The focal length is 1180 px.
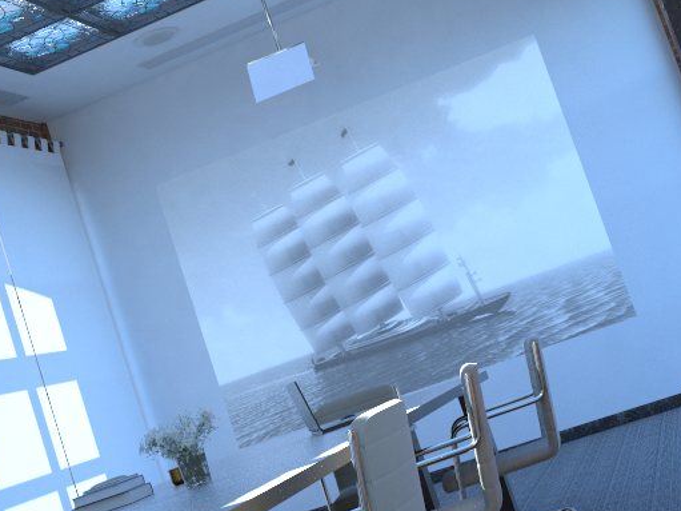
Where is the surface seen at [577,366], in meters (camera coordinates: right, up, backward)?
(1.85, -0.86, -9.20)

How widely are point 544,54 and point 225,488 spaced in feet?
20.3

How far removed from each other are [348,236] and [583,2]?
2.65 metres

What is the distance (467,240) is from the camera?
9.44 meters

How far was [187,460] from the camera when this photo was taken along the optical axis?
4.78 m

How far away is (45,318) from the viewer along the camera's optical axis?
923cm

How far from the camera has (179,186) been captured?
10147 mm

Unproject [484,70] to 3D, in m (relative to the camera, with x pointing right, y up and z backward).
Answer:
(1.16, 1.49, -9.42)

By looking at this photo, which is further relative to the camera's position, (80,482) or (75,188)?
(75,188)

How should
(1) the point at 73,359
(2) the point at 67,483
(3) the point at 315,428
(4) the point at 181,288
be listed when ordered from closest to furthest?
(3) the point at 315,428 < (2) the point at 67,483 < (1) the point at 73,359 < (4) the point at 181,288

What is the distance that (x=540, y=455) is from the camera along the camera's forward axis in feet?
18.6

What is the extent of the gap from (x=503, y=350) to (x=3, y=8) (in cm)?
452

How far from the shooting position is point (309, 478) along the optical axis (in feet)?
11.7

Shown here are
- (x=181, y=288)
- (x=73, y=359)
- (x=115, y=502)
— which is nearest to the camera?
(x=115, y=502)

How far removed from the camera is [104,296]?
403 inches

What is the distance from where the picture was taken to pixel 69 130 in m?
10.4

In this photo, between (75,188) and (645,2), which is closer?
(645,2)

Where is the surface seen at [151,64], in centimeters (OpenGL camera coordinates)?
(-157, 158, -980)

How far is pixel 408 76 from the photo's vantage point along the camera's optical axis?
31.5 feet

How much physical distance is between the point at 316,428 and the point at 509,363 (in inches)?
153

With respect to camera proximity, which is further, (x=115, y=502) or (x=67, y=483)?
(x=67, y=483)

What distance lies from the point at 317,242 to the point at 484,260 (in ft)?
4.59

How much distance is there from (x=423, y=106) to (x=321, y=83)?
887 millimetres
